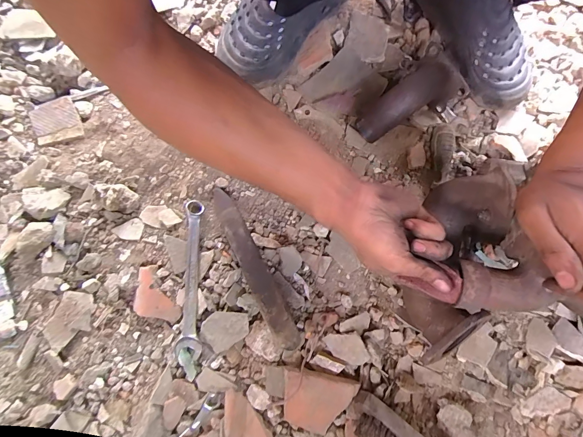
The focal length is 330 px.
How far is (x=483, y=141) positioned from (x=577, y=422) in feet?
1.273

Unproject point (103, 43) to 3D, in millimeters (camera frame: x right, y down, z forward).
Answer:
(-134, -125, 239)

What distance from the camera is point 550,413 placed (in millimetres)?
398

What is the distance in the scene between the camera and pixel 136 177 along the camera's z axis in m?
0.489

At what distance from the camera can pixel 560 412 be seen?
1.327 feet

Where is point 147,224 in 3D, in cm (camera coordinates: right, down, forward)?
(-20.3, 0.9, 47.0)

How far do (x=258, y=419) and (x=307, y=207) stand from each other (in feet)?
0.939

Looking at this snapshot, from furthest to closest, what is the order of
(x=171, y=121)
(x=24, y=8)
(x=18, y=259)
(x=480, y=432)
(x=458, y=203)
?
(x=24, y=8), (x=18, y=259), (x=480, y=432), (x=458, y=203), (x=171, y=121)

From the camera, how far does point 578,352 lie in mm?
398

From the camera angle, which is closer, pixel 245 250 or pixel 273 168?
pixel 273 168

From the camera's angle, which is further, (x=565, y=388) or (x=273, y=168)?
(x=565, y=388)

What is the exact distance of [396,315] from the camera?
16.74 inches

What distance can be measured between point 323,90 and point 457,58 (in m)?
0.210

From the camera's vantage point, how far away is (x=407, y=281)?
13.24 inches

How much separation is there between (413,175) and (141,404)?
18.40 inches

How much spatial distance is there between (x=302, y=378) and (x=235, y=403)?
0.301 feet

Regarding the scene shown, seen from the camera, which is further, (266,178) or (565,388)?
(565,388)

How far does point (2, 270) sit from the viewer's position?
456 millimetres

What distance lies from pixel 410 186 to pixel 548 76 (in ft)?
0.983

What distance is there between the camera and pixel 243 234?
430 mm

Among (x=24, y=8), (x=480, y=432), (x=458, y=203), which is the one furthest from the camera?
(x=24, y=8)

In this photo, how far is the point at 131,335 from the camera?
0.436 metres

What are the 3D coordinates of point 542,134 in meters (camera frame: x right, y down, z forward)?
(0.382, -0.127, 0.480)
